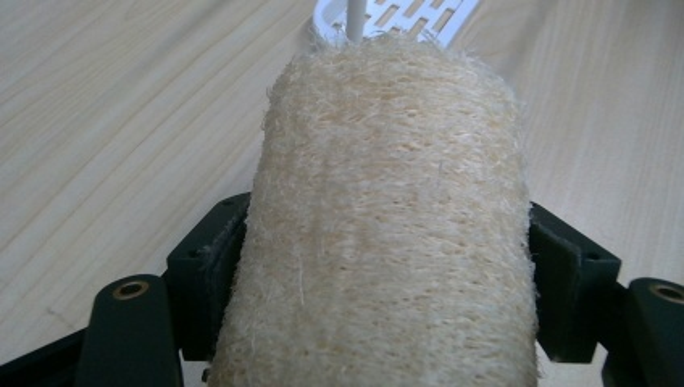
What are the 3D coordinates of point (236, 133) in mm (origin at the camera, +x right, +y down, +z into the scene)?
(-47, -27, 158)

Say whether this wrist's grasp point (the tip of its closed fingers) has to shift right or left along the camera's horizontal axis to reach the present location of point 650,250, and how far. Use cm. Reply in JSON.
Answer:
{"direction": "right", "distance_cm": 11.7}

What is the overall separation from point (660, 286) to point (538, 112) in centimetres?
12.7

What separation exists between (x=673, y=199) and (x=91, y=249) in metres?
0.24

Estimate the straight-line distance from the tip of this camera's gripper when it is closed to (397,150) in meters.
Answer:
0.07

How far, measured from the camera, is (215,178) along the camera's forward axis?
14.8 cm

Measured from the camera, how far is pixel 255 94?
168 mm

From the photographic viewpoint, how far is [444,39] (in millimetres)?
184

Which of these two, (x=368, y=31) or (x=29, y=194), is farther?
(x=368, y=31)

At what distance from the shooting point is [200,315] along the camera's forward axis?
0.07 meters

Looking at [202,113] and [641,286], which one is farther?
[202,113]

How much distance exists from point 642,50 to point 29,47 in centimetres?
32.5

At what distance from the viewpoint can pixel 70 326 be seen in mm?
121

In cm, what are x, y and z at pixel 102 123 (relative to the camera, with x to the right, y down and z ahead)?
(-10.8, -3.1, 15.7)

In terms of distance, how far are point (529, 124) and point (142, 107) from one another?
0.18m

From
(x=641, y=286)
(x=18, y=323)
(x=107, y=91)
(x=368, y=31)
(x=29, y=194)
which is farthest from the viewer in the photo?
(x=368, y=31)

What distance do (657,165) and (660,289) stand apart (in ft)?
0.45

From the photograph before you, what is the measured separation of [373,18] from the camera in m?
0.19

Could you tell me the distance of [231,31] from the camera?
0.18 m

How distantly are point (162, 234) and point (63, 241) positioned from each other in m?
0.04

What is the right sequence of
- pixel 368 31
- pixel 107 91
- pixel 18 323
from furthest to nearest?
pixel 368 31
pixel 107 91
pixel 18 323

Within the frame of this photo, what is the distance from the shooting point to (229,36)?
0.18 metres

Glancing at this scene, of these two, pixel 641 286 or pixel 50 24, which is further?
pixel 50 24

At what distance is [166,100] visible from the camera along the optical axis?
0.16 m

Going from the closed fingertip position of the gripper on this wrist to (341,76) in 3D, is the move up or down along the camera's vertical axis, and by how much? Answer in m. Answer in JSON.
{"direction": "up", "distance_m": 0.025}

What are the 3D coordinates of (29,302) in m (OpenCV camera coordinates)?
(-0.111, 0.039, 0.124)

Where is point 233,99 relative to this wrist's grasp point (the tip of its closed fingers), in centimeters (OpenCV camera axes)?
(-6.2, -5.1, 5.4)
